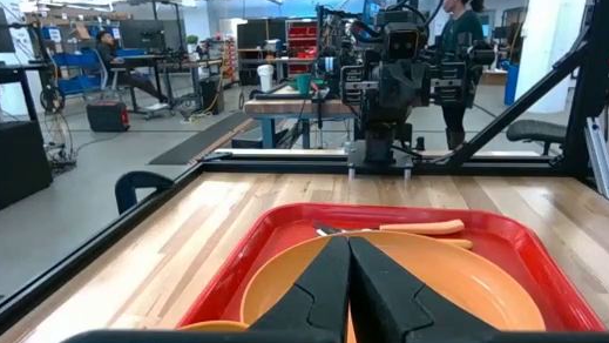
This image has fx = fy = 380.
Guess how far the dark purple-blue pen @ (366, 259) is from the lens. dark purple-blue pen not visible
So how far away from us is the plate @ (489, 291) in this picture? 1.1 ft
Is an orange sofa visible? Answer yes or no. no
